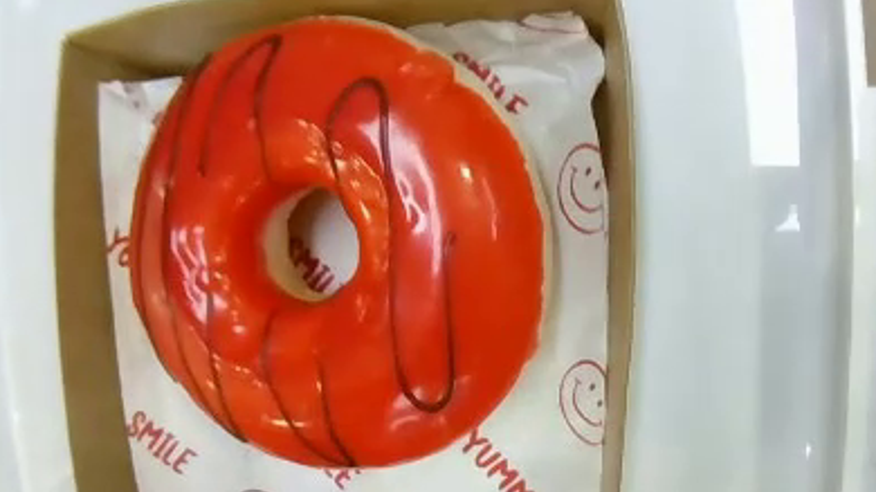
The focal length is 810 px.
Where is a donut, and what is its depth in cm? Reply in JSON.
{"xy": [367, 376], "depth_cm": 15.0}
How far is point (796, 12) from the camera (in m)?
0.150
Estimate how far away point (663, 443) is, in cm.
17.1
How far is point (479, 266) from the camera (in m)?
0.145
